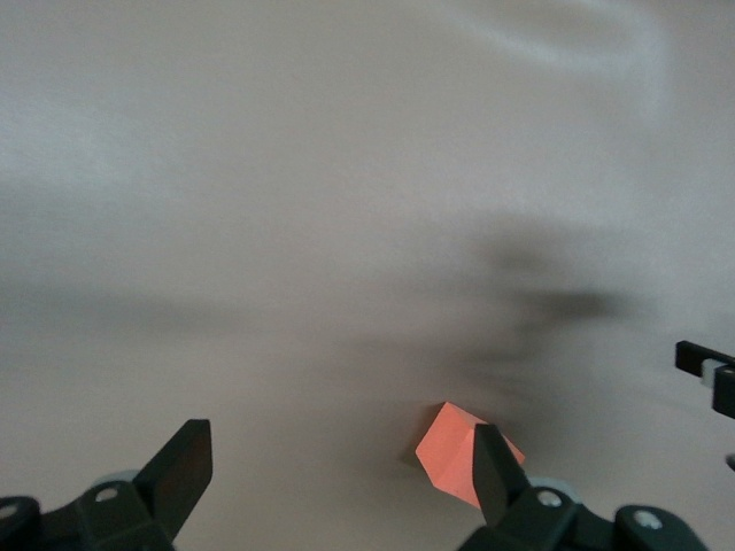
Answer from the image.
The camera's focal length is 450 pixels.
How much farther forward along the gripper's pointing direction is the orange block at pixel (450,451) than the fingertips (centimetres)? 21.2 cm.
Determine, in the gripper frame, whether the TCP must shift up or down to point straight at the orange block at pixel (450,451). Down.
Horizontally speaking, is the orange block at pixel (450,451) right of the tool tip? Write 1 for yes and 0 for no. 1
